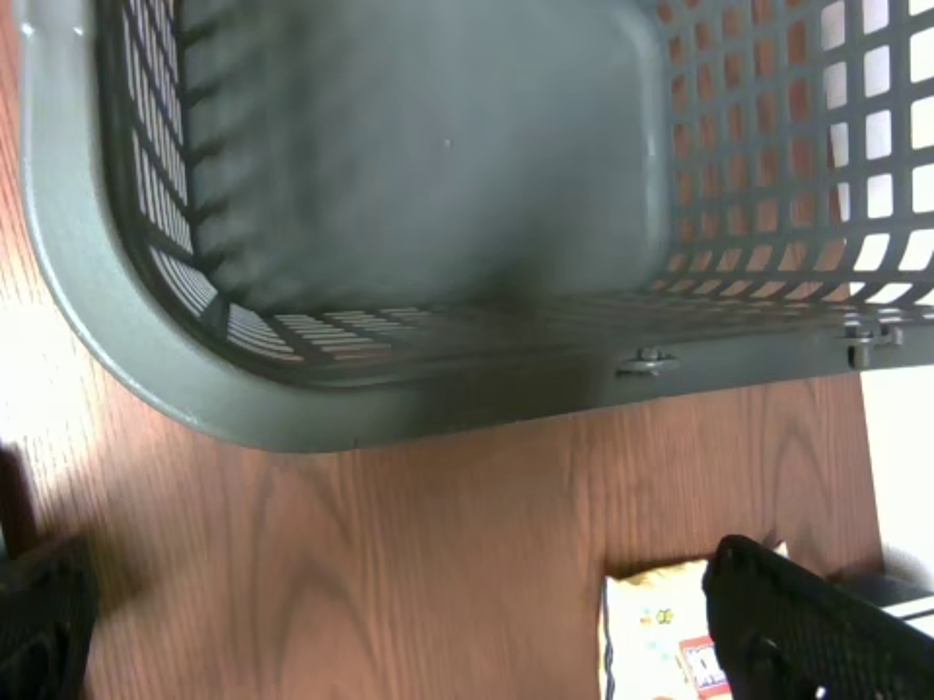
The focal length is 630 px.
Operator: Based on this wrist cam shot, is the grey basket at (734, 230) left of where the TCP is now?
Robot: no
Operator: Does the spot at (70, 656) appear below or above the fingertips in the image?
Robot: Below.
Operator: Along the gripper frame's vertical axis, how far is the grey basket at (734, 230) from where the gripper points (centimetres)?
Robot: Down by 4.6 centimetres.
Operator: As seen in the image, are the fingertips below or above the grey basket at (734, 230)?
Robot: Below.
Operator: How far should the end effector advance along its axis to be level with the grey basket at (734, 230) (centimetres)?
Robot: About 36.4 centimetres.
